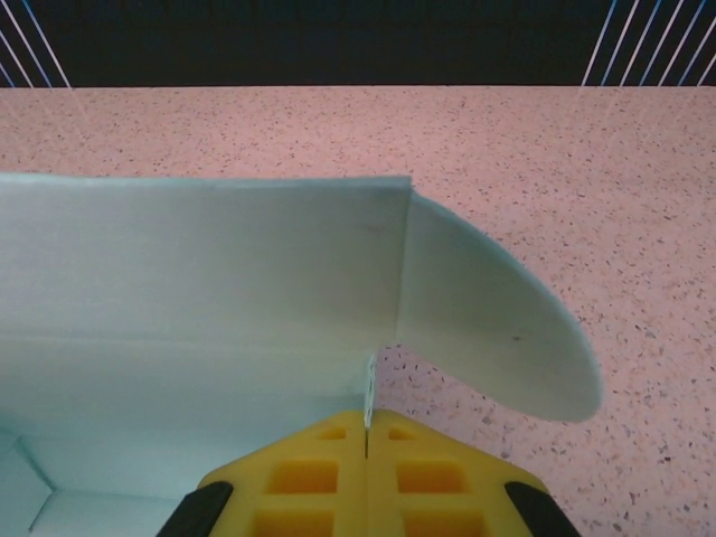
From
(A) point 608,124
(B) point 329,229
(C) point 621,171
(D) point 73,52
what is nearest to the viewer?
(B) point 329,229

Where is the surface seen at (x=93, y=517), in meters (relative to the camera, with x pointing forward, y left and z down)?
(0.180, 0.111, 0.102)

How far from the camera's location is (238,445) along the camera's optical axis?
14.2 cm

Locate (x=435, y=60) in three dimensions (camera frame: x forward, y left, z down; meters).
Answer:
(0.403, -0.070, -0.196)

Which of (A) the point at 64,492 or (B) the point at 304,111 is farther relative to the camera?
(B) the point at 304,111

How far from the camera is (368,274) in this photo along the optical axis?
0.252 ft

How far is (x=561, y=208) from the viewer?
12.13 inches

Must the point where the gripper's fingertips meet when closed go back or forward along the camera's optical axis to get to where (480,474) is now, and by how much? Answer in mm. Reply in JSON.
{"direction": "back", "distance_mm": 28}

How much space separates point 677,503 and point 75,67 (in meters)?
0.551

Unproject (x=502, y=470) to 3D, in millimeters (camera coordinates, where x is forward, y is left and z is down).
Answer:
(66, -22, 30)

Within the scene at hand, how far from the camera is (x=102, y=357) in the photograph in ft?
0.356

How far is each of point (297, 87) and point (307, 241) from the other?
0.392m

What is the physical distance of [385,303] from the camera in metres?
0.082

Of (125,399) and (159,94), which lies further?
(159,94)

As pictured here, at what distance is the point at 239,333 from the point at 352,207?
0.044 m

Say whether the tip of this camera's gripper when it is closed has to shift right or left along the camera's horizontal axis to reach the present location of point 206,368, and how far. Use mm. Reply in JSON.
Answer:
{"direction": "left", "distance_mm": 39}

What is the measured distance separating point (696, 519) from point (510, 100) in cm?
34.3

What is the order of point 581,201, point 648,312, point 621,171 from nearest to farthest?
point 648,312, point 581,201, point 621,171

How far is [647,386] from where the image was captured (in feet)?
0.730

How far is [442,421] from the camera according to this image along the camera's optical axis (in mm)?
213

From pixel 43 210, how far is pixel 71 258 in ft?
0.038

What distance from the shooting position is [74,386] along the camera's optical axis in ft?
0.400

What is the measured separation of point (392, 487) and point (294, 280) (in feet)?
0.125

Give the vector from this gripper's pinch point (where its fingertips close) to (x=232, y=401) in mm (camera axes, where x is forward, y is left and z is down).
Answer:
(27, 36, 0)

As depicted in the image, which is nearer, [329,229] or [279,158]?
[329,229]

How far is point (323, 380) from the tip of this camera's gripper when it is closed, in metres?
0.019

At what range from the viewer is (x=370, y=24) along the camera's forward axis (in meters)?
0.380
